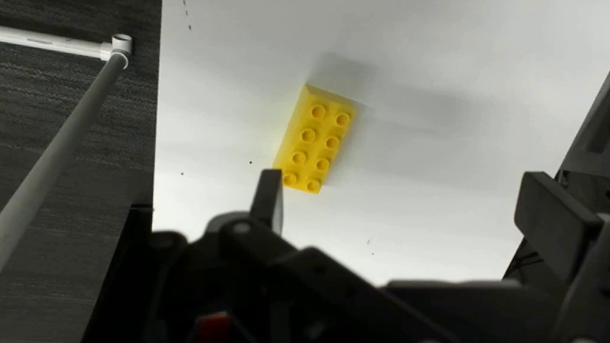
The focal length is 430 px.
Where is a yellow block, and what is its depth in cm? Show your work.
Position in the image: (323, 113)
Opposite edges: (294, 187), (332, 93)
Size in the image = √((332 - 294)² + (187 - 93)²) = 101 px
Real size ≈ 6.6 cm
Distance = focal length · real size / size in the image = 430 · 6.6 / 101 = 28.1 cm
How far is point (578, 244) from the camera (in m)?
0.125
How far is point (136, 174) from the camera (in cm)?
119.5
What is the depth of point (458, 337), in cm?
7.8
